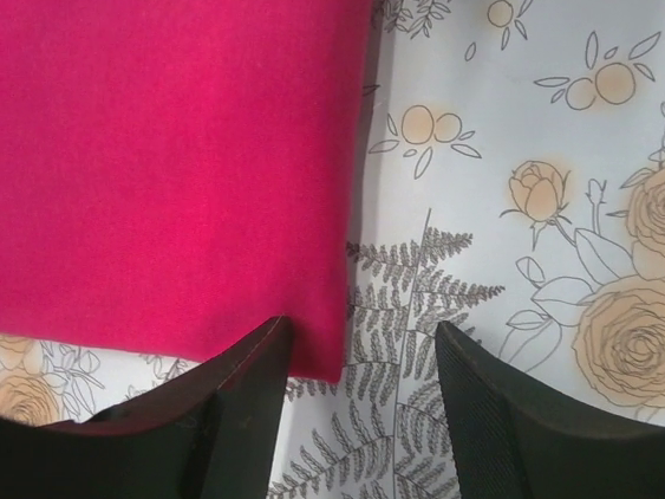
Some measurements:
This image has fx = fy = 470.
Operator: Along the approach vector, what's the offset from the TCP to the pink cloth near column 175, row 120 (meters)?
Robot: Approx. 0.049 m.
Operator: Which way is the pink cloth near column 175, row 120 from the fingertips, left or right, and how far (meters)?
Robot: 0.059 m to the left.
